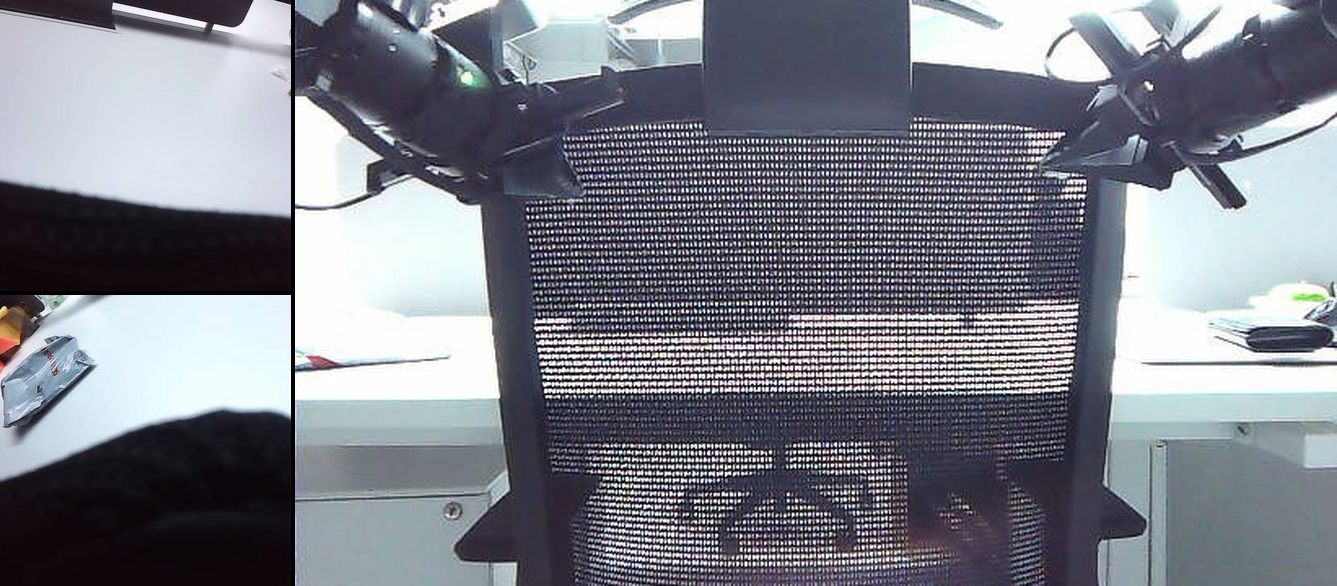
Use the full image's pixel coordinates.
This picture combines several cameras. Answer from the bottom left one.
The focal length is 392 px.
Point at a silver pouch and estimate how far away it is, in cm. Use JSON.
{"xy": [43, 378], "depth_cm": 86.5}
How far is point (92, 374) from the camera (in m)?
0.785
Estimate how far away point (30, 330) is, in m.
1.667
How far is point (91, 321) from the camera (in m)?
1.060
